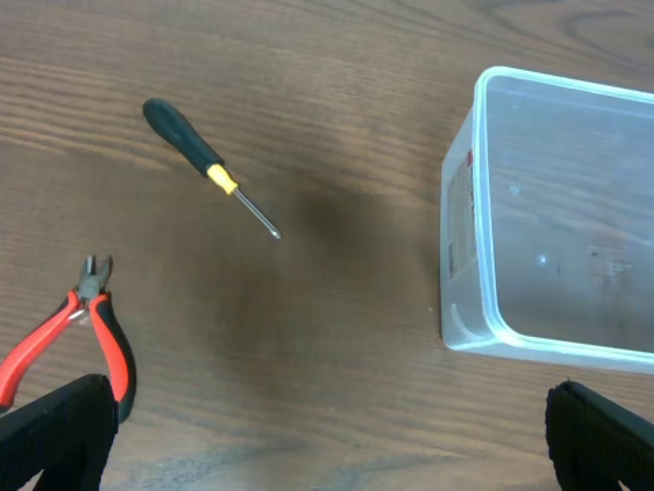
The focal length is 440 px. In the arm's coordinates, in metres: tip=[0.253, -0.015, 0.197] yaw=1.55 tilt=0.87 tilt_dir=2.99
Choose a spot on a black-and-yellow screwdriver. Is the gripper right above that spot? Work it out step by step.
Black-and-yellow screwdriver: at (168, 120)
Where the gripper would land: (281, 423)
Offset right in the image ≈ -0.102 m
Offset up in the image ≈ 0.219 m
Image right, in the arm's axes = (cos(yaw), sin(yaw)) = (cos(1.55), sin(1.55)) = (0.021, 1.000)
Image up, in the arm's axes = (-sin(yaw), cos(yaw)) = (-1.000, 0.021)
Move = offset right × image right + offset up × image up = -0.102 × (0.021, 1.000) + 0.219 × (-1.000, 0.021) = (-0.221, -0.097) m
Target = tip + move = (0.253, -0.015) + (-0.221, -0.097) = (0.032, -0.112) m
Distance to move = √((-0.221)² + (-0.097)²) = 0.241 m
Lined up (within 0.02 m)? 0.241 ≥ 0.02, so no
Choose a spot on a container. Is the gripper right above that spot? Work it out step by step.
Container: at (604, 177)
Where the gripper would land: (281, 423)
Offset right in the image ≈ 0.275 m
Offset up in the image ≈ 0.207 m
Image right, in the arm's axes = (cos(yaw), sin(yaw)) = (cos(1.55), sin(1.55)) = (0.021, 1.000)
Image up, in the arm's axes = (-sin(yaw), cos(yaw)) = (-1.000, 0.021)
Move = offset right × image right + offset up × image up = 0.275 × (0.021, 1.000) + 0.207 × (-1.000, 0.021) = (-0.201, 0.279) m
Target = tip + move = (0.253, -0.015) + (-0.201, 0.279) = (0.052, 0.264) m
Distance to move = √((-0.201)² + 0.279²) = 0.344 m
Lined up (within 0.02 m)? 0.344 ≥ 0.02, so no
